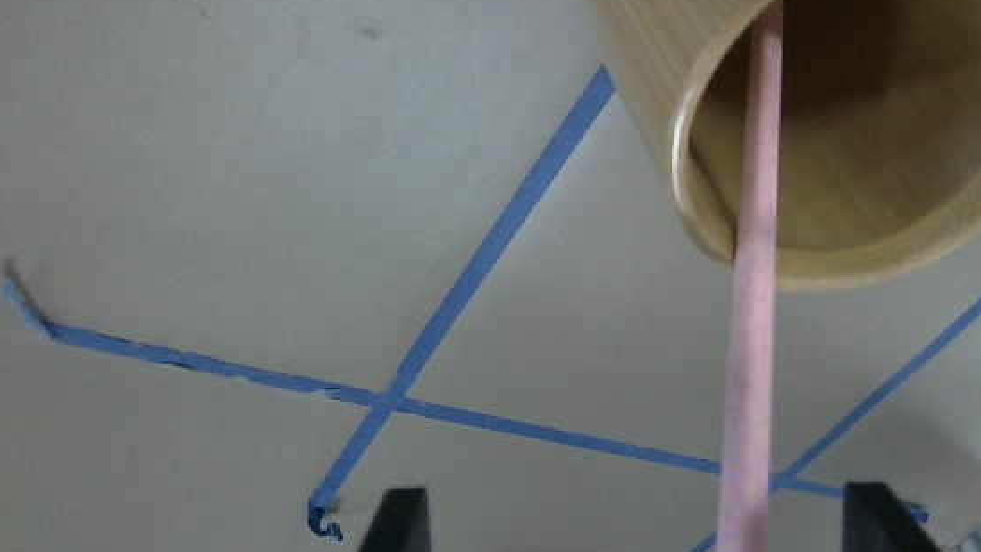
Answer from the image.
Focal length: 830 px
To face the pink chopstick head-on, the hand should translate twenty millimetres right and forty-two millimetres up.
